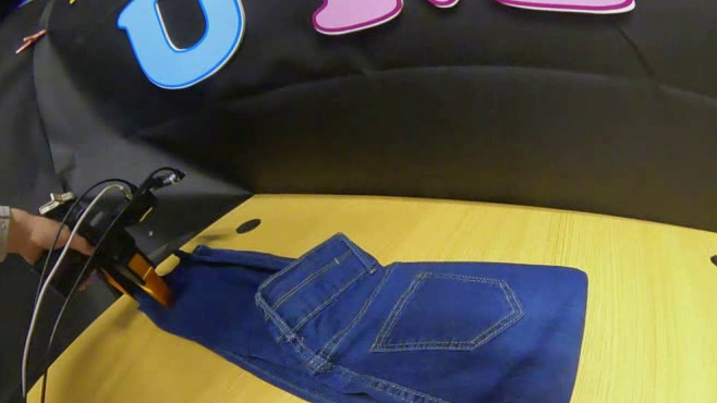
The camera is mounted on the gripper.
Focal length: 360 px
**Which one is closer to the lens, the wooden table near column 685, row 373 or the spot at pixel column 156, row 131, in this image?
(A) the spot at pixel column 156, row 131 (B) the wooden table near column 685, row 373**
B

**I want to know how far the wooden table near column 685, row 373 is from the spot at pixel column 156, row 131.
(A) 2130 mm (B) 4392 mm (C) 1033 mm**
C

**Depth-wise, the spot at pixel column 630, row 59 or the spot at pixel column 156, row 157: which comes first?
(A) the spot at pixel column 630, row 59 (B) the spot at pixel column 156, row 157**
A

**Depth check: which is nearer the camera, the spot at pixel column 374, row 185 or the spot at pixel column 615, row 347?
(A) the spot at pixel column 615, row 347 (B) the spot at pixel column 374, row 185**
A

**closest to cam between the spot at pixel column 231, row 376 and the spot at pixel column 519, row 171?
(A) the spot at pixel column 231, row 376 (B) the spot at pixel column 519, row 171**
A

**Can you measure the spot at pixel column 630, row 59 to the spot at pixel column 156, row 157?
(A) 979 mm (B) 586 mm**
A

